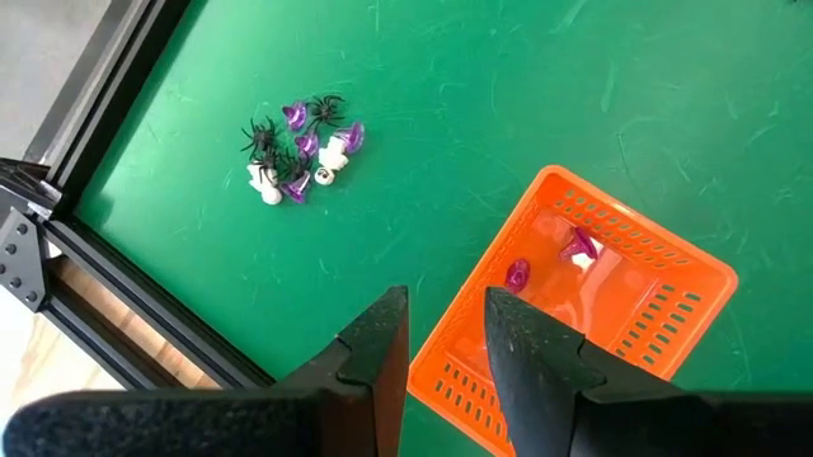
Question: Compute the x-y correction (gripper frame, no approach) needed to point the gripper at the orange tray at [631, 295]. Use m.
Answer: right: 0.132 meters, down: 0.073 meters

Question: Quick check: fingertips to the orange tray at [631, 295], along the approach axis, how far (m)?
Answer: 0.138 meters

